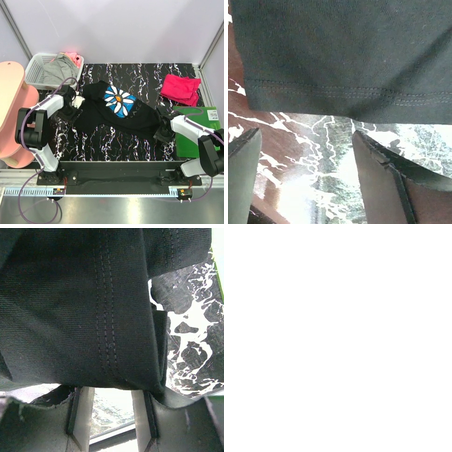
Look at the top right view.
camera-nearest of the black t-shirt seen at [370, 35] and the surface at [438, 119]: The black t-shirt seen at [370, 35].
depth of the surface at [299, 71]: 13.3 cm.
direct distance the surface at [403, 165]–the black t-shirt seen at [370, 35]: 6.5 cm.
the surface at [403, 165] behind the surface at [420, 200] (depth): 2.7 cm.
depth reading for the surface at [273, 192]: 22.2 cm.
